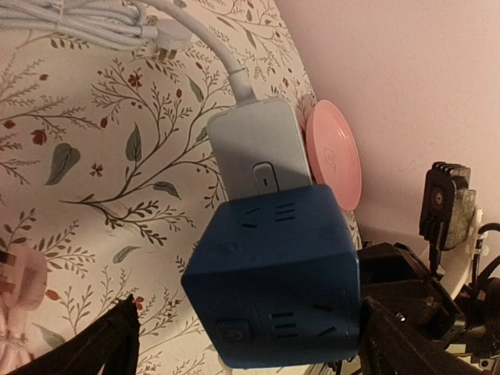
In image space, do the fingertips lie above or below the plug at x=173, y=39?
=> below
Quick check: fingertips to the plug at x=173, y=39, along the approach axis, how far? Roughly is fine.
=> roughly 21 cm
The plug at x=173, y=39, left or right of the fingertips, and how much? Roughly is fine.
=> left 8 cm
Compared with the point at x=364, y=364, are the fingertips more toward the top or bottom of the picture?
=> top
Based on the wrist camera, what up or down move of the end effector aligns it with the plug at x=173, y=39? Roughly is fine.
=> up 12 cm
